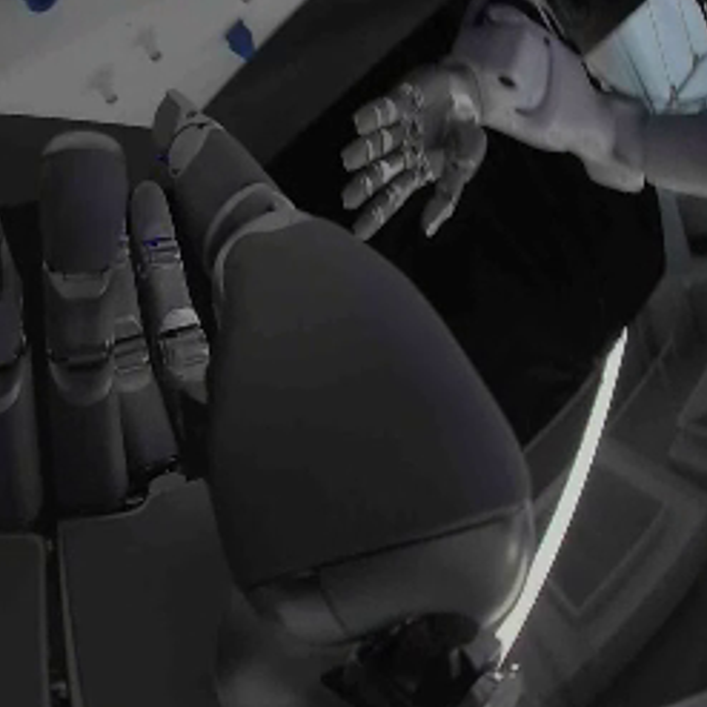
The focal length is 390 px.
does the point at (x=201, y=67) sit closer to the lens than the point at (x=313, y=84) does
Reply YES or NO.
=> YES
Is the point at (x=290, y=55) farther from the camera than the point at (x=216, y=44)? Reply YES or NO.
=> YES
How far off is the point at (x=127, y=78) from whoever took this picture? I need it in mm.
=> Along the camera's viewing axis, the point at (x=127, y=78) is 194 mm out.
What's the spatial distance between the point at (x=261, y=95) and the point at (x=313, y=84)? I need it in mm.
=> The point at (x=261, y=95) and the point at (x=313, y=84) sit about 112 mm from each other.
